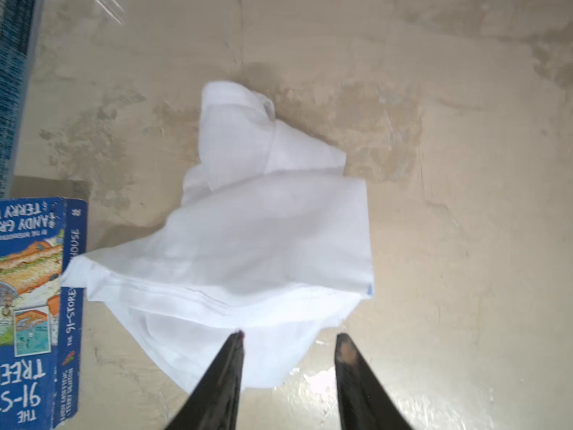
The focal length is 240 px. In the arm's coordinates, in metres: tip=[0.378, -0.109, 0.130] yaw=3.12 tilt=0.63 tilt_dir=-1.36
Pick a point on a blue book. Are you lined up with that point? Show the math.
Blue book: pixel (18, 239)
Where the gripper would land, going straight down: (300, 310)
Offset right in the picture ≈ -0.274 m
Offset up in the picture ≈ 0.044 m
Picture right, in the arm's axes = (cos(yaw), sin(yaw)) = (cos(3.12), sin(3.12)) = (-1.000, 0.022)
Picture up, in the arm's axes = (-sin(yaw), cos(yaw)) = (-0.022, -1.000)
Move = offset right * picture right + offset up * picture up = -0.274 * (-1.000, 0.022) + 0.044 * (-0.022, -1.000) = (0.273, -0.050) m
Target = tip + move = (0.378, -0.109) + (0.273, -0.050) = (0.651, -0.159) m
Length of the move = sqrt(0.273^2 + (-0.050)^2) = 0.278 m
Lined up (within 0.02 m)? 0.278 >= 0.02, so no
